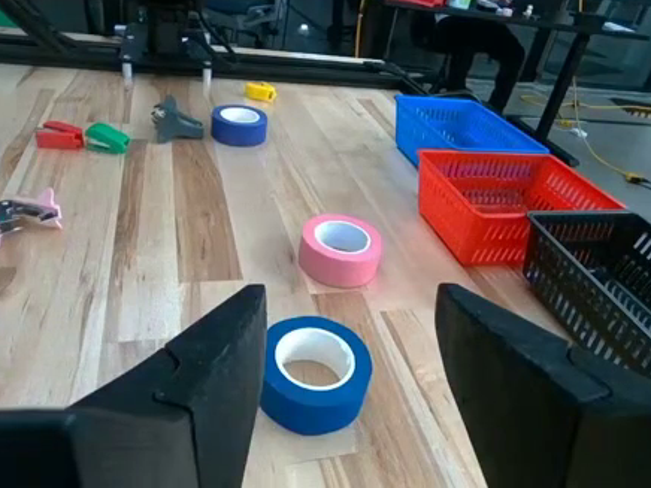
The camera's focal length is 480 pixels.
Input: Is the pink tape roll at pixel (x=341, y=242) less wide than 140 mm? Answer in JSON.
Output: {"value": true}
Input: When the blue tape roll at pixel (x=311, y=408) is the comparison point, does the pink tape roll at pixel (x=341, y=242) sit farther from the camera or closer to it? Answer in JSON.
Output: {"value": "farther"}
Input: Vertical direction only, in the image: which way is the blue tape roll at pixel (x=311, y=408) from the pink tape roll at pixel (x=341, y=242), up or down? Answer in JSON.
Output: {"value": "down"}
